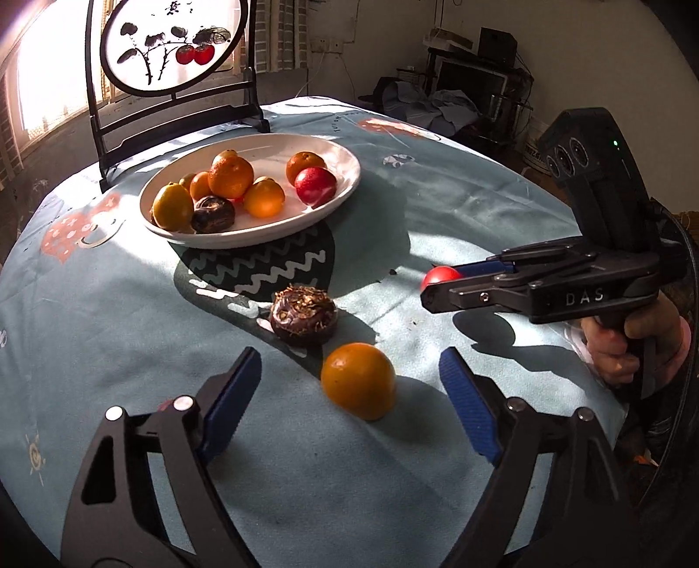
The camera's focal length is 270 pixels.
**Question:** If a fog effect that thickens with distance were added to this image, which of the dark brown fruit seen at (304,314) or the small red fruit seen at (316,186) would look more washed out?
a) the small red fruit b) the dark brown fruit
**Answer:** a

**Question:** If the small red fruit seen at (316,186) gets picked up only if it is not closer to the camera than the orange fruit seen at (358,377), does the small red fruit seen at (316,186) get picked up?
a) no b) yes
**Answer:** b

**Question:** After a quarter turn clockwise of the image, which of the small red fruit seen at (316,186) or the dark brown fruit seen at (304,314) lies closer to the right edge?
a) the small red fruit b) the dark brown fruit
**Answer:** a

